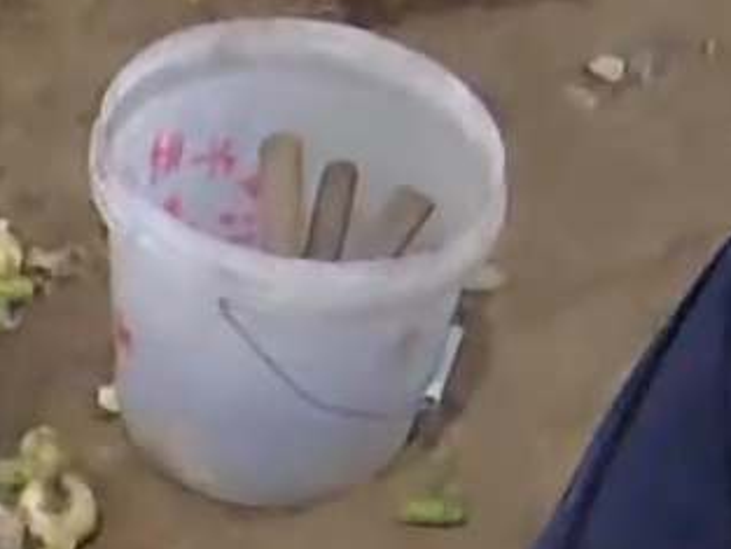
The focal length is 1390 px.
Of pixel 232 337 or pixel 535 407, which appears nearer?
pixel 232 337

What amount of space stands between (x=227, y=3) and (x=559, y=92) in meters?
0.307

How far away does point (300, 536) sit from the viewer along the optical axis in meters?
0.893

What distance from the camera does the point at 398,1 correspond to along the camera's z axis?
124.6cm

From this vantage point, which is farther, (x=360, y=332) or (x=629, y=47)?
(x=629, y=47)

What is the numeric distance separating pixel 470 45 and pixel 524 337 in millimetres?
323

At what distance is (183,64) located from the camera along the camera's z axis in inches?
35.51

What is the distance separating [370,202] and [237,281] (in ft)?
0.601

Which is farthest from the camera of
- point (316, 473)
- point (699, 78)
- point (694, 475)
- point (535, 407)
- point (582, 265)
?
point (699, 78)

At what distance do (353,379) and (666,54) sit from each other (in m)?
0.544

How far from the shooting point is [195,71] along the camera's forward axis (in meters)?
0.905

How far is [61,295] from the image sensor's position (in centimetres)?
100.7

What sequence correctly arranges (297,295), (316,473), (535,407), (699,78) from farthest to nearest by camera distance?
1. (699,78)
2. (535,407)
3. (316,473)
4. (297,295)

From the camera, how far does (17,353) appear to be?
0.961 meters

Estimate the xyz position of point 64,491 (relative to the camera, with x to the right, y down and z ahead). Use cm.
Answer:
(-18.7, 13.5, 84.8)

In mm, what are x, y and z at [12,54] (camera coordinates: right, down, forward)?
(-288, -179, 1118)

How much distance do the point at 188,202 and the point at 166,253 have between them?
21.8cm

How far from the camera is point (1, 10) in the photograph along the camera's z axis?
1150 millimetres

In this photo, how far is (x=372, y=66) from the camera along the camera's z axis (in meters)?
0.895

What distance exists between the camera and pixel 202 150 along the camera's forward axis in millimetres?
930

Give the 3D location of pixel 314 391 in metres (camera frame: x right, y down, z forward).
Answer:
(-0.030, 0.067, 0.794)

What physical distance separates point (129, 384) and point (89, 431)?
0.063m

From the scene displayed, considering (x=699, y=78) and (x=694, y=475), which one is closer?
(x=694, y=475)
